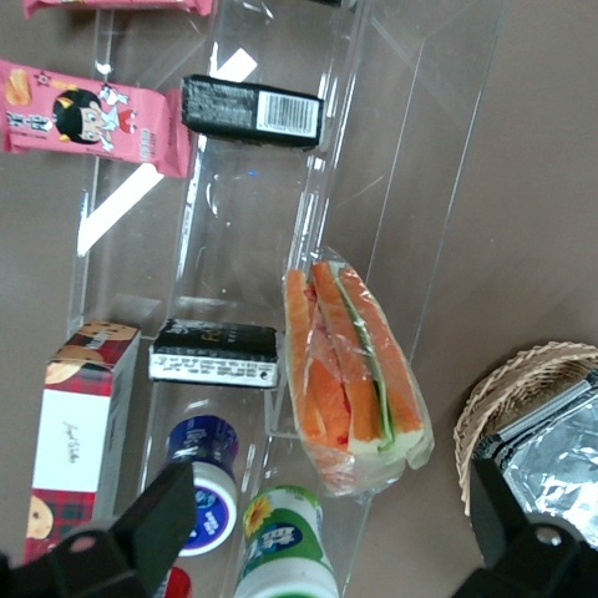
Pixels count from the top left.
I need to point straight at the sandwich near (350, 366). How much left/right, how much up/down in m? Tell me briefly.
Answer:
Correction is 0.002 meters right and 0.015 meters up.
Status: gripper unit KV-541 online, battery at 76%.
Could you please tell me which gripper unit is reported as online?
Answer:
The gripper unit reported as online is KV-541.
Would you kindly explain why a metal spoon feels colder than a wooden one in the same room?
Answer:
Metal conducts heat away from your hand faster than wood does, so it feels colder.
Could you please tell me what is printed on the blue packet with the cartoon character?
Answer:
That cartoon packet is pink, not blue.
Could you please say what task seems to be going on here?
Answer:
Picking up or sorting snacks and packaged goods.
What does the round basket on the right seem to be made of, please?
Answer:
Woven wicker or a similar fibre.
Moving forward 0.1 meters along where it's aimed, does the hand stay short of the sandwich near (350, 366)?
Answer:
no
